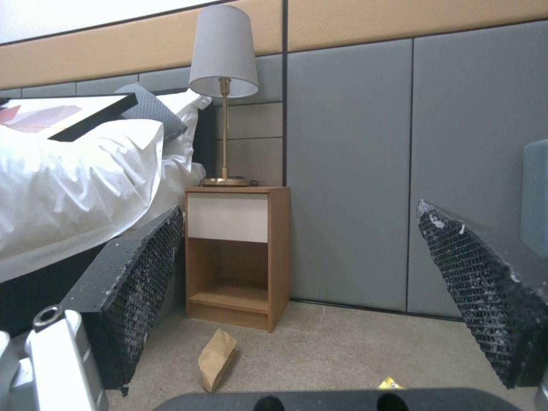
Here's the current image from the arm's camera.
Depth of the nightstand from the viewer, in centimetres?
Depth: 141.1 cm.

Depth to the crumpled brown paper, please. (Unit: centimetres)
The crumpled brown paper sits about 80.1 cm away.

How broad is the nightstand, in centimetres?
Approximately 45.4 cm.

